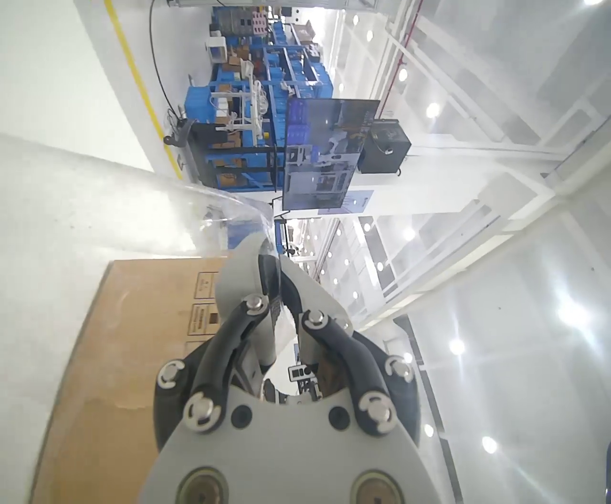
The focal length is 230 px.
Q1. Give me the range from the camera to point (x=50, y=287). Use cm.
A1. 17.3

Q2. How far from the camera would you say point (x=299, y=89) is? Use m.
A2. 3.744

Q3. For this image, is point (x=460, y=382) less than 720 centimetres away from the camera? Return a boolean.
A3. true

